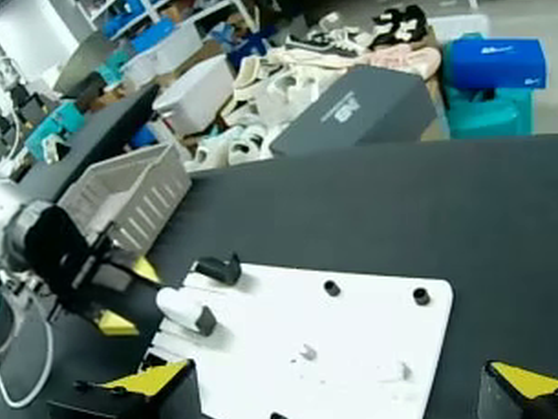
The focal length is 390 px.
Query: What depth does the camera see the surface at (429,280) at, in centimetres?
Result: The depth is 28.3 cm.
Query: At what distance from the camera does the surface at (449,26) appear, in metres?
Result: Looks like 1.401 m.
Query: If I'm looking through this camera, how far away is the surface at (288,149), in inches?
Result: Its depth is about 31.5 in.
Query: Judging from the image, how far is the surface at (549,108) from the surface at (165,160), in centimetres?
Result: Roughly 161.6 cm in a straight line.
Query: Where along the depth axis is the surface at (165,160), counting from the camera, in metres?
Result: It's 0.581 m away.
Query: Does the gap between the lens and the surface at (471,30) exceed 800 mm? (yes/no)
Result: yes
